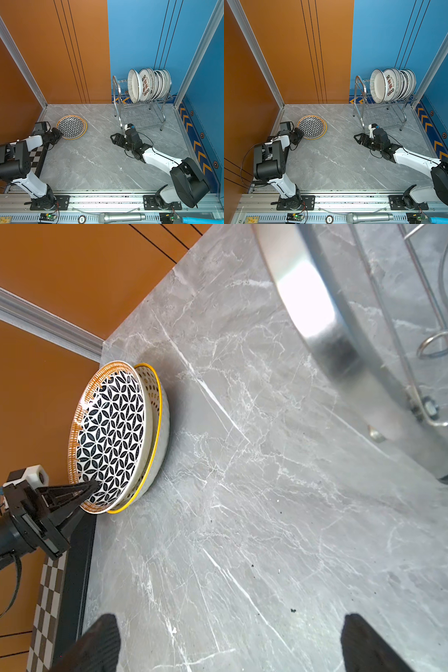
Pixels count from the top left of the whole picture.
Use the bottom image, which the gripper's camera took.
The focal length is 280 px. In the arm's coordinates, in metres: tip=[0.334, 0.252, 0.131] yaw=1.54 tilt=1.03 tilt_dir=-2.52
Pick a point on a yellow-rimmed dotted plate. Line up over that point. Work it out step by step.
Yellow-rimmed dotted plate: pixel (156, 415)
Where the gripper would land: (372, 598)
Error right in the image: about -0.218 m
Error up in the image: about 0.178 m
Image right, in the arm's axes = (cos(yaw), sin(yaw)) = (cos(1.54), sin(1.54)) = (0.031, 1.000)
Image up, in the arm's axes = (-sin(yaw), cos(yaw)) = (-1.000, 0.031)
Move = error right * image right + error up * image up = -0.218 * (0.031, 1.000) + 0.178 * (-1.000, 0.031) = (-0.185, -0.212) m
Goal = tip + move = (0.334, 0.252) + (-0.185, -0.212) = (0.149, 0.040) m
Length of the move = sqrt((-0.185)^2 + (-0.212)^2) = 0.281 m
Lined up to begin with (within 0.02 m)? 0.281 >= 0.02, so no
